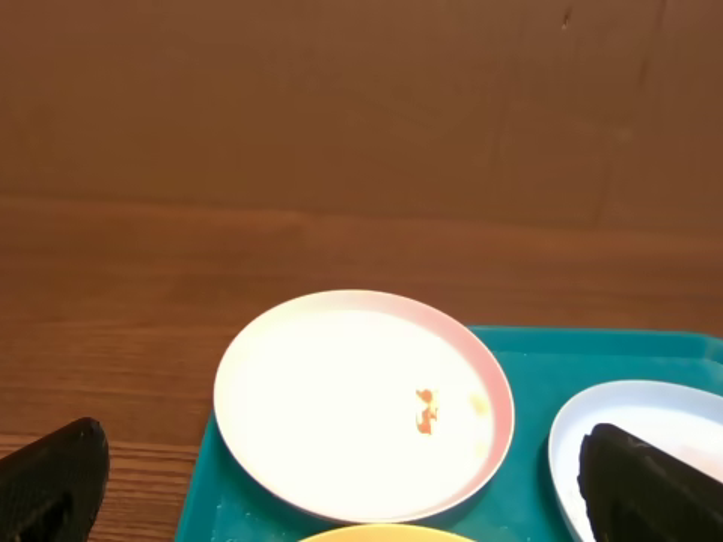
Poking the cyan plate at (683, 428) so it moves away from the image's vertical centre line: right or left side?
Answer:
left
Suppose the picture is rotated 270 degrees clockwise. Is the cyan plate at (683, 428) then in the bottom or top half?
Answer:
top
